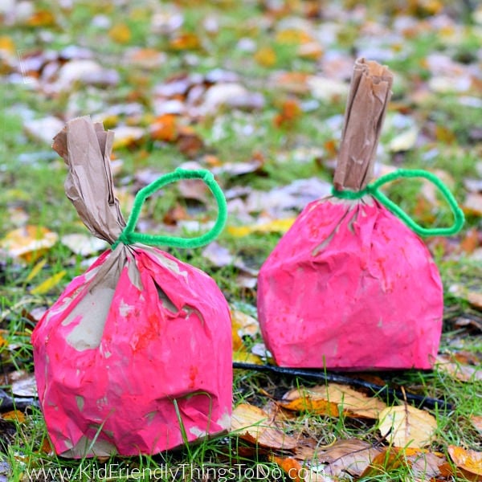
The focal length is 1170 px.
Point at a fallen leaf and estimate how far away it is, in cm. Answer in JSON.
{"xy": [333, 400], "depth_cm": 80.6}
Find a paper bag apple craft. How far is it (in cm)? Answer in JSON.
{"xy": [131, 327], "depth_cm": 71.2}
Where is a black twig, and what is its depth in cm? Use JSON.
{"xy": [349, 381], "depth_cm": 82.5}
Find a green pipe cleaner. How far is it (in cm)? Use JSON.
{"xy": [399, 211], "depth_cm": 85.7}
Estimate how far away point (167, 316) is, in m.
0.718
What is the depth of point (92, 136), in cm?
72.6
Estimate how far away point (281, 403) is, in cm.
80.3
